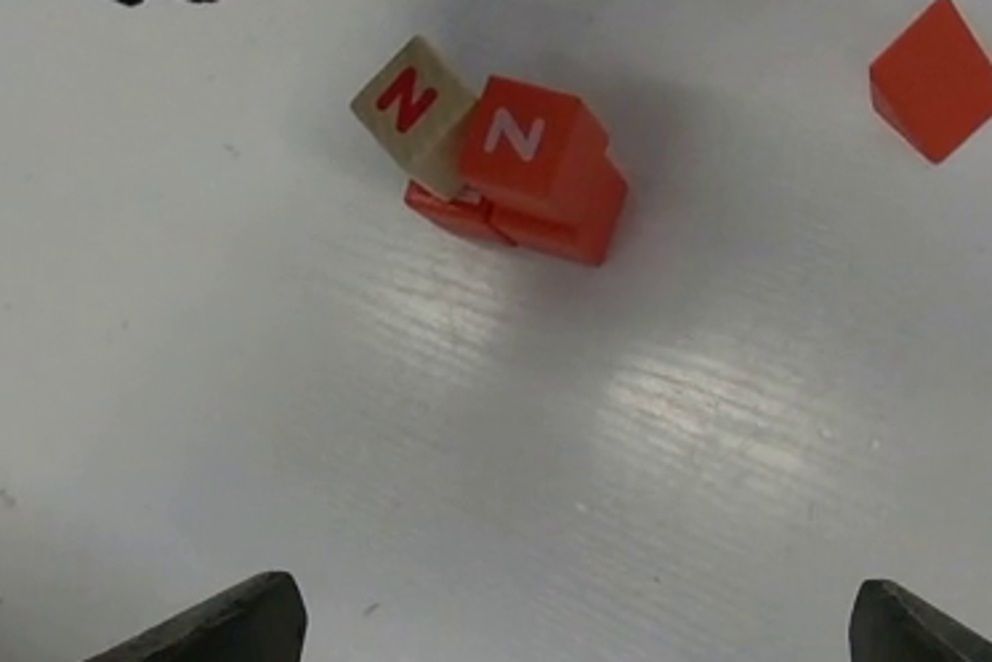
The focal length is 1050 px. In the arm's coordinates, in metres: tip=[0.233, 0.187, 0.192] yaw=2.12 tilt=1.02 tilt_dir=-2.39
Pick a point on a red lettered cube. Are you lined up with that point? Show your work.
Red lettered cube: at (466, 216)
Going straight down, the gripper lands at: (775, 596)
Gap right in the picture ~ -0.088 m
Gap up in the picture ~ 0.116 m
Picture right, in the arm's axes = (cos(yaw), sin(yaw)) = (cos(2.12), sin(2.12)) = (-0.522, 0.853)
Picture up, in the arm's axes = (-sin(yaw), cos(yaw)) = (-0.853, -0.522)
Move = gap right * picture right + gap up * picture up = -0.088 * (-0.522, 0.853) + 0.116 * (-0.853, -0.522) = (-0.053, -0.136) m
New position = tip + move = (0.233, 0.187) + (-0.053, -0.136) = (0.180, 0.051) m
Length of the move = sqrt((-0.053)**2 + (-0.136)**2) = 0.146 m
Lined up (within 0.02 m)? 0.146 >= 0.02, so no
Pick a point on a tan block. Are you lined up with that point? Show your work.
Tan block: at (413, 105)
Going straight down, the gripper lands at: (775, 596)
Gap right in the picture ~ -0.089 m
Gap up in the picture ~ 0.138 m
Picture right, in the arm's axes = (cos(yaw), sin(yaw)) = (cos(2.12), sin(2.12)) = (-0.522, 0.853)
Picture up, in the arm's axes = (-sin(yaw), cos(yaw)) = (-0.853, -0.522)
Move = gap right * picture right + gap up * picture up = -0.089 * (-0.522, 0.853) + 0.138 * (-0.853, -0.522) = (-0.071, -0.148) m
New position = tip + move = (0.233, 0.187) + (-0.071, -0.148) = (0.162, 0.039) m
Length of the move = sqrt((-0.071)**2 + (-0.148)**2) = 0.164 m
Lined up (within 0.02 m)? 0.164 >= 0.02, so no
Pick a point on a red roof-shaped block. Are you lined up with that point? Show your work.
Red roof-shaped block: at (940, 89)
Going straight down, the gripper lands at: (775, 596)
Gap right in the picture ~ 0.052 m
Gap up in the picture ~ 0.145 m
Picture right, in the arm's axes = (cos(yaw), sin(yaw)) = (cos(2.12), sin(2.12)) = (-0.522, 0.853)
Picture up, in the arm's axes = (-sin(yaw), cos(yaw)) = (-0.853, -0.522)
Move = gap right * picture right + gap up * picture up = 0.052 * (-0.522, 0.853) + 0.145 * (-0.853, -0.522) = (-0.151, -0.031) m
New position = tip + move = (0.233, 0.187) + (-0.151, -0.031) = (0.082, 0.156) m
Length of the move = sqrt((-0.151)**2 + (-0.031)**2) = 0.154 m
Lined up (within 0.02 m)? 0.154 >= 0.02, so no
